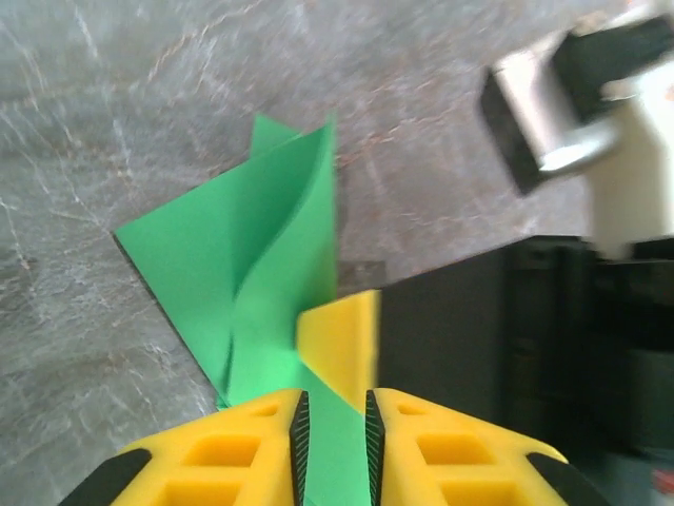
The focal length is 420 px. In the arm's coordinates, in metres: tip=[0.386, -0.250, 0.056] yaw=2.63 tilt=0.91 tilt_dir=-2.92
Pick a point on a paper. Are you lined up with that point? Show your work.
Paper: pixel (274, 242)
Where the gripper would land, going straight down: (236, 379)
Offset right in the image ~ 0.013 m
Offset up in the image ~ 0.043 m
Image right, in the arm's axes = (cos(yaw), sin(yaw)) = (cos(2.63), sin(2.63)) = (-0.872, 0.490)
Image up, in the arm's axes = (-sin(yaw), cos(yaw)) = (-0.490, -0.872)
Move = offset right * image right + offset up * image up = 0.013 * (-0.872, 0.490) + 0.043 * (-0.490, -0.872) = (-0.032, -0.031) m
Goal = tip + move = (0.386, -0.250) + (-0.032, -0.031) = (0.354, -0.281) m
Distance to move = sqrt((-0.032)**2 + (-0.031)**2) = 0.045 m
Lined up (within 0.02 m)? 0.045 >= 0.02, so no
